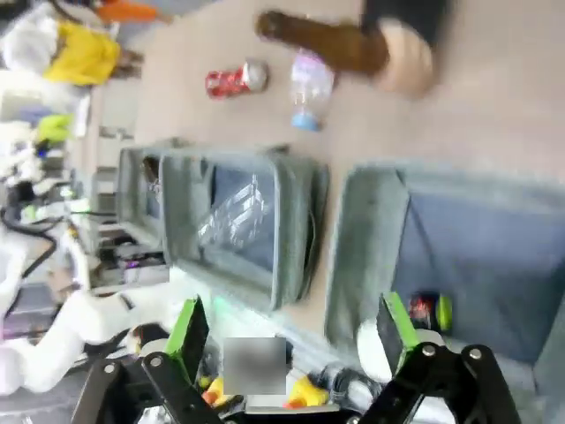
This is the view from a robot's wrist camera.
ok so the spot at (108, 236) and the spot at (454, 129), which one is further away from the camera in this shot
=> The spot at (108, 236).
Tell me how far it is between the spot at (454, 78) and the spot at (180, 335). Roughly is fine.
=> 36 centimetres.
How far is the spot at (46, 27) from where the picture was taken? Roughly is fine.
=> 148 centimetres.
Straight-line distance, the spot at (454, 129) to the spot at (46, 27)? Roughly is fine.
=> 246 centimetres.
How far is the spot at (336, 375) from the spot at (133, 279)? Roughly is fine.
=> 208 centimetres.
